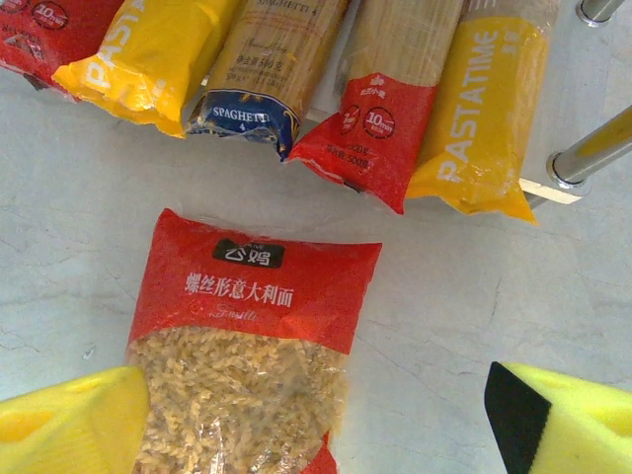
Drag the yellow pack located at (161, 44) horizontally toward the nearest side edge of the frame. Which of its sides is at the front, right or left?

left

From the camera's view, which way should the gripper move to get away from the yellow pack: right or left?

right

